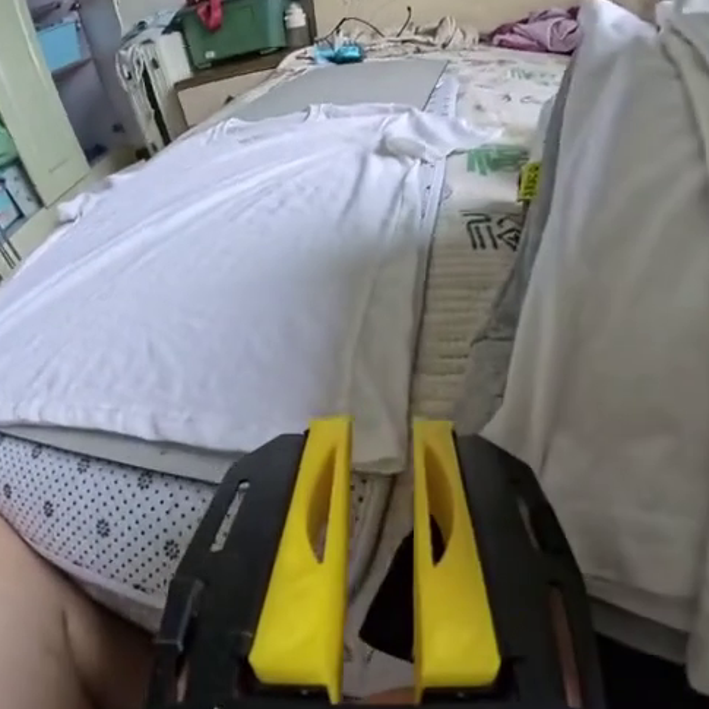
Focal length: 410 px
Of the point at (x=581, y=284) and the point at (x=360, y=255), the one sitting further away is the point at (x=360, y=255).
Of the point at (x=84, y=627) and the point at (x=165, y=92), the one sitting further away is the point at (x=165, y=92).
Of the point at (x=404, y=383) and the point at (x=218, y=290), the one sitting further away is the point at (x=218, y=290).
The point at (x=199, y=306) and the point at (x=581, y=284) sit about 343 millimeters from each other.
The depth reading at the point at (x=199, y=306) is 393 millimeters.
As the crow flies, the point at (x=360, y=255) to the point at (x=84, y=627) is 449 millimeters.
